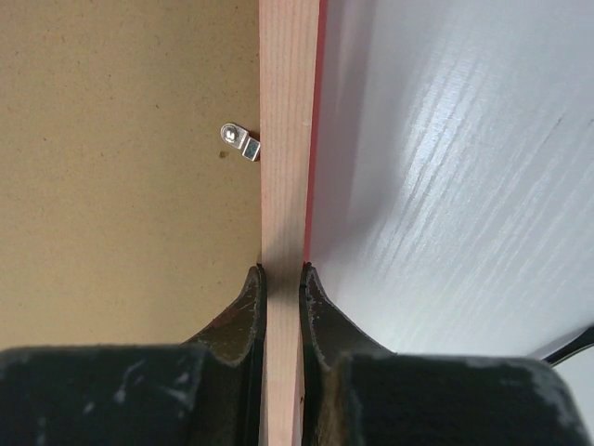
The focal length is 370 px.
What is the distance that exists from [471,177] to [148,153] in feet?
0.385

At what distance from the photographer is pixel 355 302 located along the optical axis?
16.3 centimetres

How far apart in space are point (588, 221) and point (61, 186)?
203 millimetres

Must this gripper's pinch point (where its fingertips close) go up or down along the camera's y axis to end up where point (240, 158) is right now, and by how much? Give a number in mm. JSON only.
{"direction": "up", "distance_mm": 44}

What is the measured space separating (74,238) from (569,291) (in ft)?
0.696

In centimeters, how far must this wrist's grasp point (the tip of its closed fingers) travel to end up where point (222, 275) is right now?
3.2

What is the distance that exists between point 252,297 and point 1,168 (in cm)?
12.9

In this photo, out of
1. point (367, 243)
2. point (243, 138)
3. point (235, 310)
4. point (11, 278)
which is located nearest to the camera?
point (235, 310)

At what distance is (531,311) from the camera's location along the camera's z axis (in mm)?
149

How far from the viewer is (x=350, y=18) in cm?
10.5

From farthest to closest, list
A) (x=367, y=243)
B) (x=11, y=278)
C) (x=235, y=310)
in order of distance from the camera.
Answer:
(x=11, y=278) > (x=367, y=243) > (x=235, y=310)

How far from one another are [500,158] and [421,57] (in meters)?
0.043

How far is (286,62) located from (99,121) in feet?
0.250

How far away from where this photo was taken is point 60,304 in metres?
0.194

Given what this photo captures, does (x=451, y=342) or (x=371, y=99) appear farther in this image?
(x=451, y=342)

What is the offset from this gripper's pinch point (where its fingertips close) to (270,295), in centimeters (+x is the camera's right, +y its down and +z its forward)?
(-0.4, 0.1, -3.7)

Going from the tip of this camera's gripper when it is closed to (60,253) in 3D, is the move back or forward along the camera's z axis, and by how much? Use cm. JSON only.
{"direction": "forward", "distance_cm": 2.5}

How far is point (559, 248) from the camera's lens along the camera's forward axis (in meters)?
0.132

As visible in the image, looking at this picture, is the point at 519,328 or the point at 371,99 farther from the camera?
the point at 519,328

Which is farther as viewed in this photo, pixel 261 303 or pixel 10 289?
pixel 10 289

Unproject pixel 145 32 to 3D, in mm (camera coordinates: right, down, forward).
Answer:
(-48, -61, 113)

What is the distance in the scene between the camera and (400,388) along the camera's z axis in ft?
0.104

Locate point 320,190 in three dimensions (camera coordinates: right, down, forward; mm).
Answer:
(9, -13, 137)

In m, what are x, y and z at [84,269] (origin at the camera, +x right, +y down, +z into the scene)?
(-0.104, 0.021, 0.177)

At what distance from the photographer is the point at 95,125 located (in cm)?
13.4

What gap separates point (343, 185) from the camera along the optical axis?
5.28 inches

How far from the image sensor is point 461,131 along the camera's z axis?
0.385ft
